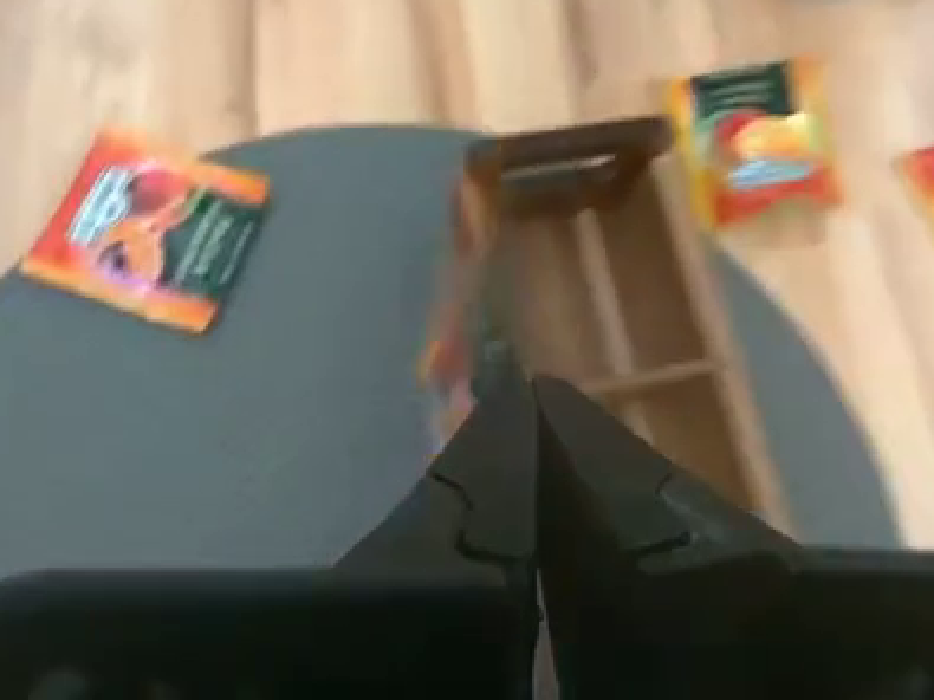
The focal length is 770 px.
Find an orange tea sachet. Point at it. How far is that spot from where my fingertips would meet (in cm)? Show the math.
Where the fingertips would meet: pixel (531, 410), depth ≈ 10.9 cm
Orange tea sachet: pixel (145, 242), depth ≈ 29.4 cm
Forward = object depth - fingertip depth = 29.4 - 10.9 = 18.5 cm
Right of the fingertips ≈ -13.0 cm
Down from the fingertips ≈ -3.3 cm
Total distance = √(forward² + right² + down²) = √(18.5² + (-13.0)² + (-3.3)²) = 22.9 cm
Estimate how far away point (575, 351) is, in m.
0.286
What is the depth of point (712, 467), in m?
0.239
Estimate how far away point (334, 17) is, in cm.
34.0
